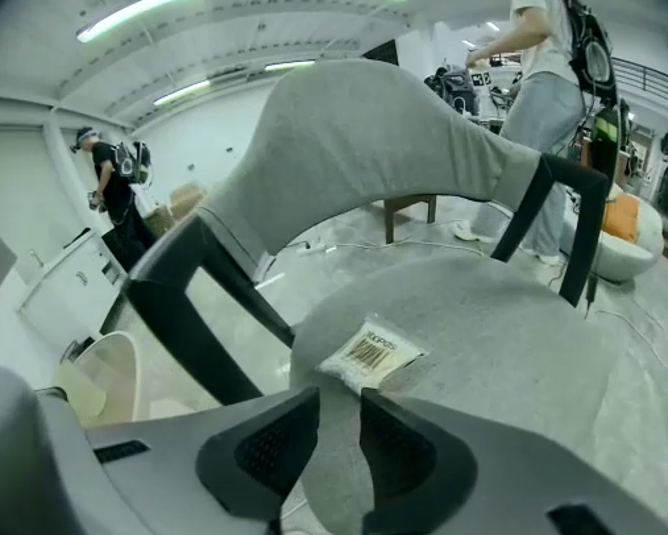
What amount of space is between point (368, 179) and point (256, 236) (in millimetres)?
232

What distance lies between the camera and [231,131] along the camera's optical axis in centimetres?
457.1

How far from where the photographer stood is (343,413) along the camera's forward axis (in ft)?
0.58

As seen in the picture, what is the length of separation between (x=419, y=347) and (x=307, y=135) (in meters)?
0.35

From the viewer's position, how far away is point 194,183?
3.10m

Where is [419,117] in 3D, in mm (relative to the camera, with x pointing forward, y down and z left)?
(307, -274, -151)

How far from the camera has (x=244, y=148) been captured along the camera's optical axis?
16.187ft

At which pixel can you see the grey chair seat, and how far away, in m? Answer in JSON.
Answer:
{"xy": [513, 344], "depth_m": 0.181}

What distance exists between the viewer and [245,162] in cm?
24.2

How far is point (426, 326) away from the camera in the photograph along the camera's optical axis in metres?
0.23

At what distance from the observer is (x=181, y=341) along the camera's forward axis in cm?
11.7

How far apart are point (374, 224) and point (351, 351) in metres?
1.39

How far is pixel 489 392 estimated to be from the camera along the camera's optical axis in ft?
0.48

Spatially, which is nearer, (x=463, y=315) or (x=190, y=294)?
(x=463, y=315)

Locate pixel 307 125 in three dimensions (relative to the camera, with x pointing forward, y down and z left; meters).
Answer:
(0.293, -0.230, 0.043)

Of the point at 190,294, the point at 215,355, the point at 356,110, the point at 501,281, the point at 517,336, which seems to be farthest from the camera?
the point at 190,294

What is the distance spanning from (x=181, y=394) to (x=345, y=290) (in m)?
0.94

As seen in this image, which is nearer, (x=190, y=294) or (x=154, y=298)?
(x=154, y=298)
